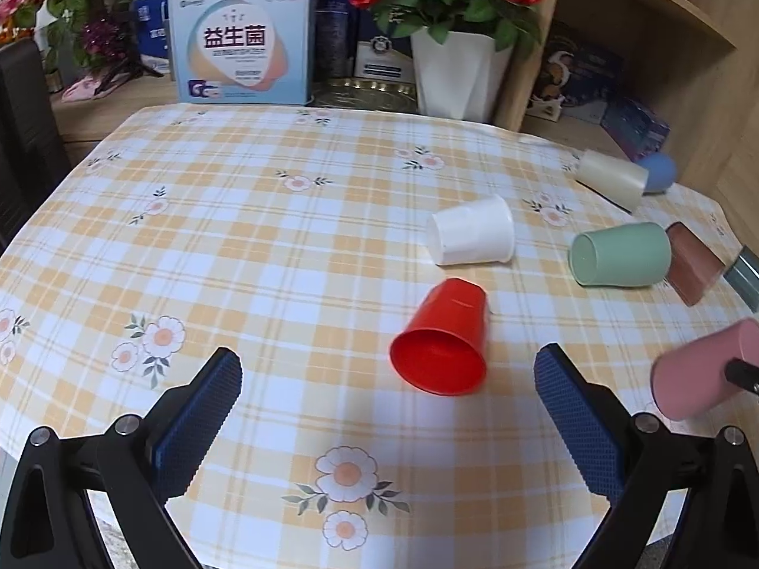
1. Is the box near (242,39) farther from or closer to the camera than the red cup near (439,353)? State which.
farther
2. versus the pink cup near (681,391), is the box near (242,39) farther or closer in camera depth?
farther
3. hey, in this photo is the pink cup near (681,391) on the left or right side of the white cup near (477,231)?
right
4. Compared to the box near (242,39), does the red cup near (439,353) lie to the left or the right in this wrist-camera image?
right
